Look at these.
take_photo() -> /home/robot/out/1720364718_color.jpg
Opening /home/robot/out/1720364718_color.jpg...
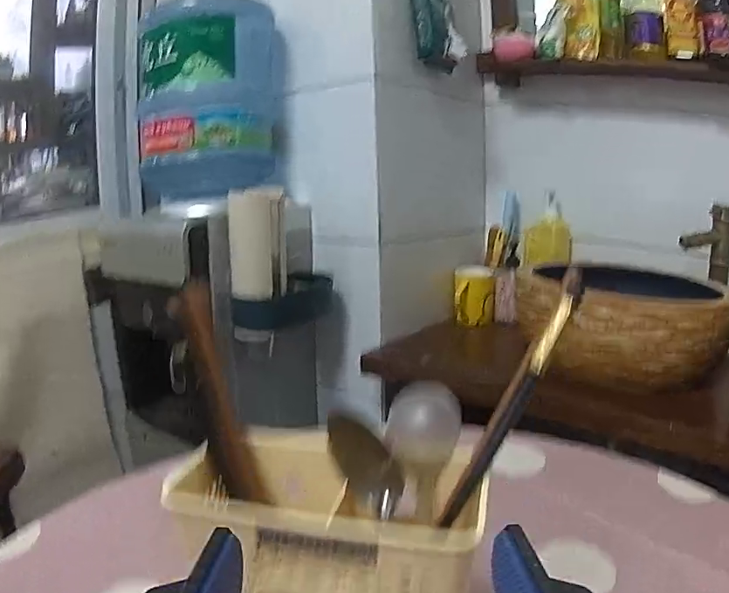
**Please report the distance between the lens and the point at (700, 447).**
The depth is 57.7 centimeters.

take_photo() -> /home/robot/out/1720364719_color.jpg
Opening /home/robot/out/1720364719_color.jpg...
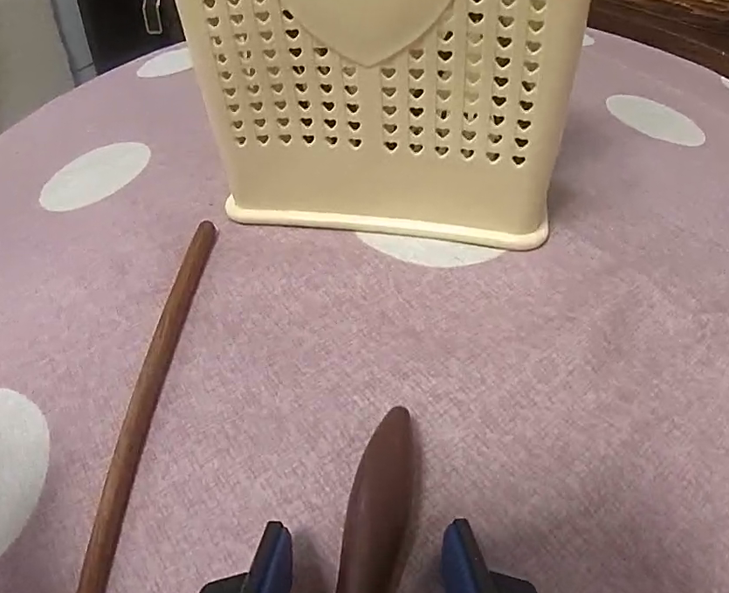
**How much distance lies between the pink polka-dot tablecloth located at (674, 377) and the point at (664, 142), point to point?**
It comes to 19.2 centimeters.

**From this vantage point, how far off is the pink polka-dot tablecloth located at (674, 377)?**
Around 15.6 centimeters.

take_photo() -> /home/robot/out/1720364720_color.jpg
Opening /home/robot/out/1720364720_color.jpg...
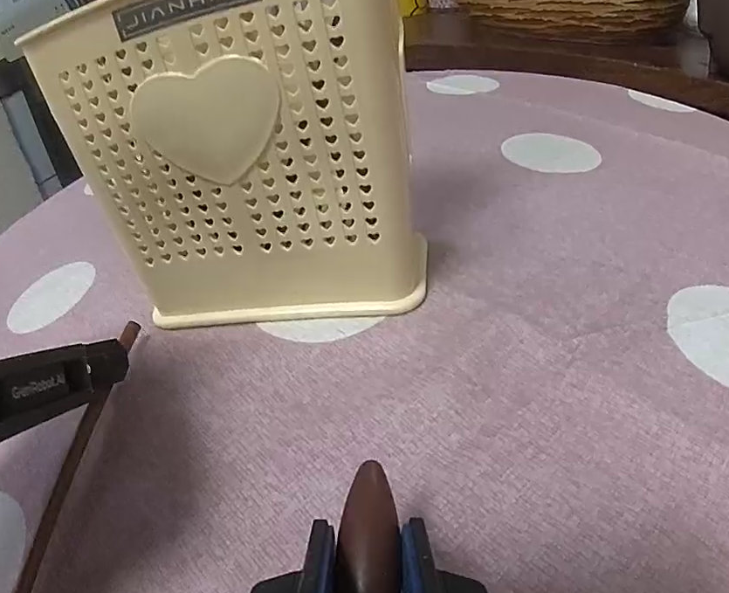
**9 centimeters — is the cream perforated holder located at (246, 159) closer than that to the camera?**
No

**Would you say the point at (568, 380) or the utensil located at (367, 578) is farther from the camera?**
The point at (568, 380) lies farther out.

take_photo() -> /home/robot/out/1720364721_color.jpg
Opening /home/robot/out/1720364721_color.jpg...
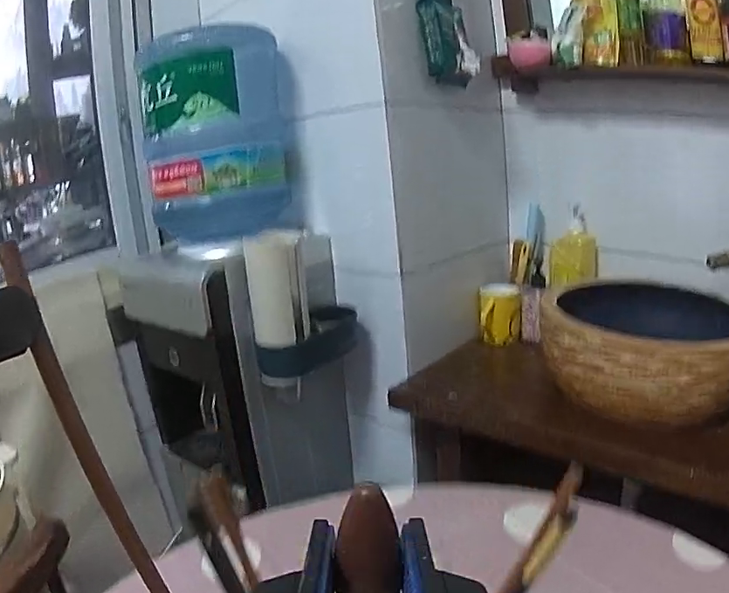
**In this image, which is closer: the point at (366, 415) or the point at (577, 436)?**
the point at (577, 436)

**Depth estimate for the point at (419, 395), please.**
Somewhere near 89.2 centimeters.

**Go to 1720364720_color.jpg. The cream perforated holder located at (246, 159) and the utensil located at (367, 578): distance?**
Around 15.1 centimeters.

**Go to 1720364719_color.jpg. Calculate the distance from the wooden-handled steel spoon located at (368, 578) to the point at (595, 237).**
Close to 16.4 centimeters.

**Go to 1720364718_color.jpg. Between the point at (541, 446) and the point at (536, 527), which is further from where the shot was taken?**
The point at (541, 446) is more distant.

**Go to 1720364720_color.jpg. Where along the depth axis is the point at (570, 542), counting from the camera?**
Approximately 13.8 centimeters.

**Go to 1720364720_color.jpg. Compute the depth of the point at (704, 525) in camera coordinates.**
It's about 13.2 centimeters away.

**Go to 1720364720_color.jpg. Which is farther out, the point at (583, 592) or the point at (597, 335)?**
My answer is the point at (597, 335).

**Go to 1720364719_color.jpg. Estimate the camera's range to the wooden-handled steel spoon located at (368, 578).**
Approximately 10.9 centimeters.

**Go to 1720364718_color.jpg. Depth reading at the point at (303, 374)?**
About 106.8 centimeters.

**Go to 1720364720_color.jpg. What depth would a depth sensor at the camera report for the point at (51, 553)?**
Roughly 15.9 centimeters from the viewpoint.

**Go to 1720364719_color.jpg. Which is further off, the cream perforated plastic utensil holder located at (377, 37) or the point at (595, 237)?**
The point at (595, 237), it's more distant.

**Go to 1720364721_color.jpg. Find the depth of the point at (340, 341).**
It's roughly 92.4 centimeters from the lens.

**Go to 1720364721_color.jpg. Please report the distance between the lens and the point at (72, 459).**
Depth: 96.6 centimeters.

